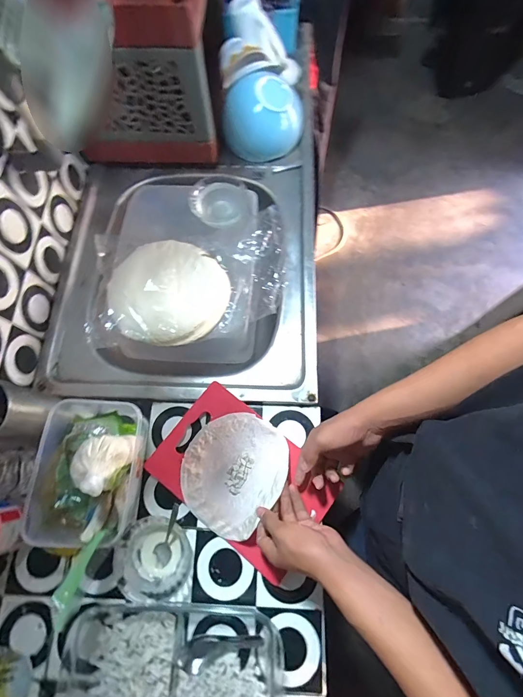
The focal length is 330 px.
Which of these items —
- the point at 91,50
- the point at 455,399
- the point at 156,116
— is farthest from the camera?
the point at 156,116

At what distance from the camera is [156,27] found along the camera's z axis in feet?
1.603

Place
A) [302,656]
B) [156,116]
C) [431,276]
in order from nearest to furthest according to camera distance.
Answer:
1. [302,656]
2. [156,116]
3. [431,276]

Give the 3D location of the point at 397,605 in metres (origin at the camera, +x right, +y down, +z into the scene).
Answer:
(0.140, 0.267, 0.340)

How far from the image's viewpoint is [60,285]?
652 mm

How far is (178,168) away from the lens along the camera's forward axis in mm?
732

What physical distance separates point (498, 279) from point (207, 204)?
159.2 cm

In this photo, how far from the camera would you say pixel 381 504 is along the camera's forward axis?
0.476 metres

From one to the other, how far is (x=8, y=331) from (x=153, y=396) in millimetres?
253

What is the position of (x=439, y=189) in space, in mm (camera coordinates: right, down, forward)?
(1003, -897, 1847)

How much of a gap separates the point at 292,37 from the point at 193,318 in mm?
751

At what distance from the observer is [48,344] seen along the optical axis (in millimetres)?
616

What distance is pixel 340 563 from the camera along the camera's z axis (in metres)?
0.378

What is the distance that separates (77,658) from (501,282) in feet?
6.533

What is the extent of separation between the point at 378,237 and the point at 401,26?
145.7cm

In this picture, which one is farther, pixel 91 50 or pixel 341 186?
pixel 341 186

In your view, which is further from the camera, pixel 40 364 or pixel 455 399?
pixel 40 364

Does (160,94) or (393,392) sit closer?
(393,392)

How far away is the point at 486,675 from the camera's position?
0.243m

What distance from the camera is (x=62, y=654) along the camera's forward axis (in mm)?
482

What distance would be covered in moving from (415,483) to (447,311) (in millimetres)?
1454

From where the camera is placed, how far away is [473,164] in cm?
191.8

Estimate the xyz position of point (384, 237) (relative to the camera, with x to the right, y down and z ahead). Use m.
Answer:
(0.619, -0.561, 1.651)
